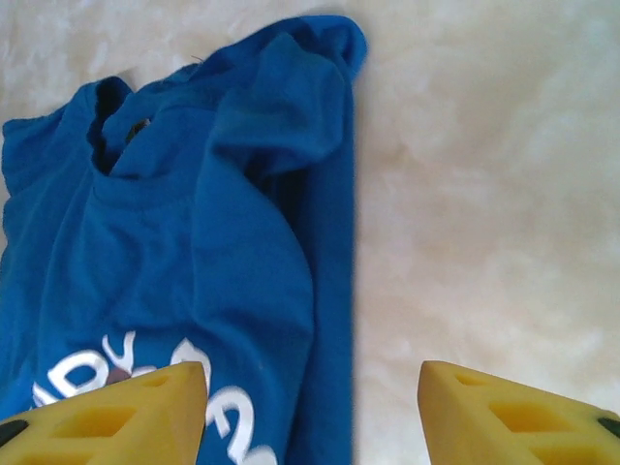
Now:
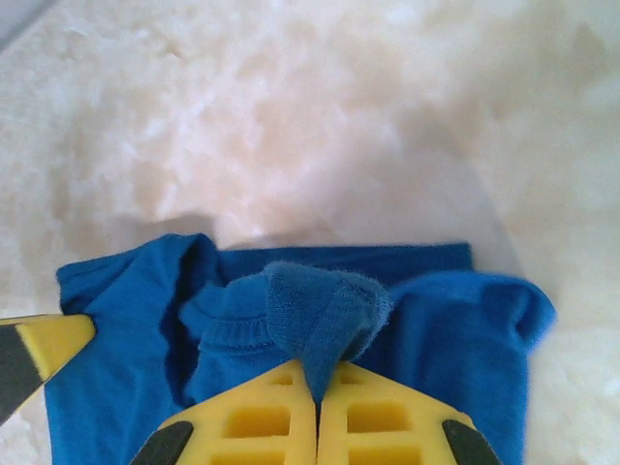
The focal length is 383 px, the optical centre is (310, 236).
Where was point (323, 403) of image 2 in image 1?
on the gripper
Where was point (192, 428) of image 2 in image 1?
on the gripper
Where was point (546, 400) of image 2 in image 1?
[382, 111]
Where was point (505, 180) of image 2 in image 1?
out of view
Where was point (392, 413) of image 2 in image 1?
on the gripper
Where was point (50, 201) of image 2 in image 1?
out of view
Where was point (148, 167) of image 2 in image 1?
[81, 35]
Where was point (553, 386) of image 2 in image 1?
[386, 99]
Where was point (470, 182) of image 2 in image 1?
out of view
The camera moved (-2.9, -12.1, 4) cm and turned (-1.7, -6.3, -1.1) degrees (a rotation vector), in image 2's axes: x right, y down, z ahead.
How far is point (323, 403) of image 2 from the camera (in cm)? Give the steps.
Match in image 1: it moves with the camera, so can't triangulate
Depth by eye ≈ 7.0 cm
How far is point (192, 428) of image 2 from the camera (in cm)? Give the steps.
Match in image 1: it moves with the camera, so can't triangulate
Depth by eye ≈ 6.1 cm
